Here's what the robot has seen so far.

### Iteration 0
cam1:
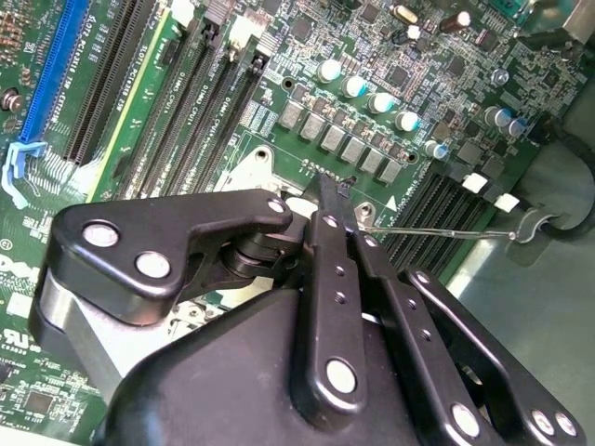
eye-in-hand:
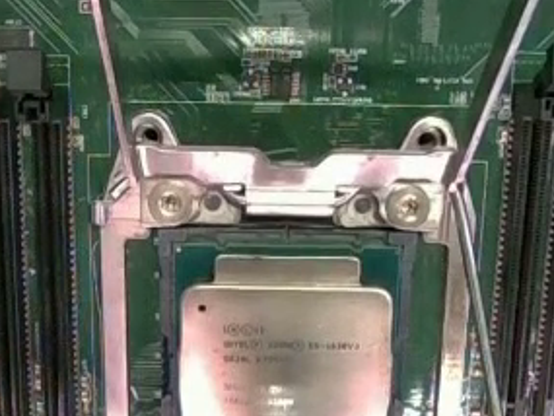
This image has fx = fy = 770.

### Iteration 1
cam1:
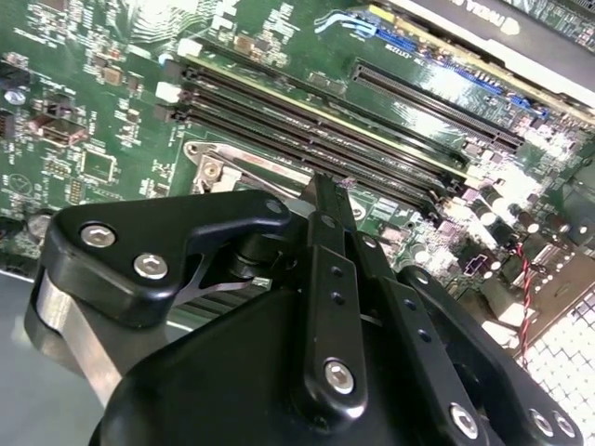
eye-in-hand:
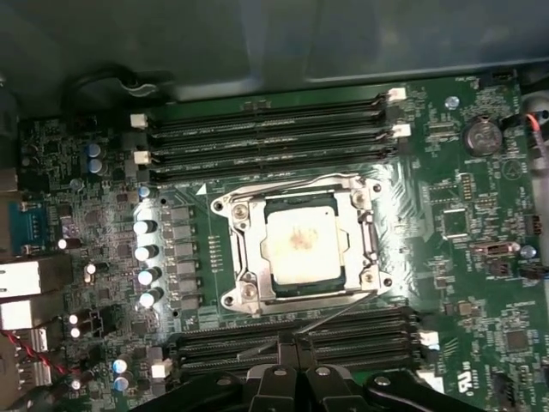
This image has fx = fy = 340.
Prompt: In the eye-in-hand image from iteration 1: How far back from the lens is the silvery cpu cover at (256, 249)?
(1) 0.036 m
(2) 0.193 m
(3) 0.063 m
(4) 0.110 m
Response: 2

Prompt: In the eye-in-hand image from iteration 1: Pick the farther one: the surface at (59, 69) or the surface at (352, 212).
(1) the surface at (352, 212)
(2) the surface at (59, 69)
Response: 1

